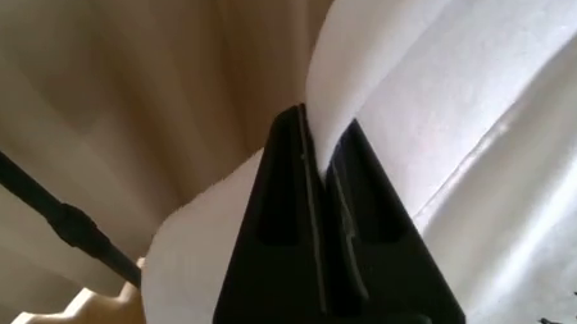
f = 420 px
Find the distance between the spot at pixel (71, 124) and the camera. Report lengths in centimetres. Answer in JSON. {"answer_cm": 68.8}
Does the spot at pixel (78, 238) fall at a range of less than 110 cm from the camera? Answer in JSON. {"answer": true}
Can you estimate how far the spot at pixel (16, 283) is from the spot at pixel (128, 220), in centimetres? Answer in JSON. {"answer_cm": 31.0}
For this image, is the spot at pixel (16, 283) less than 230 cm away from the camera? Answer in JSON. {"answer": true}
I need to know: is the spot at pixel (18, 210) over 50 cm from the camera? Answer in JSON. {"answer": true}
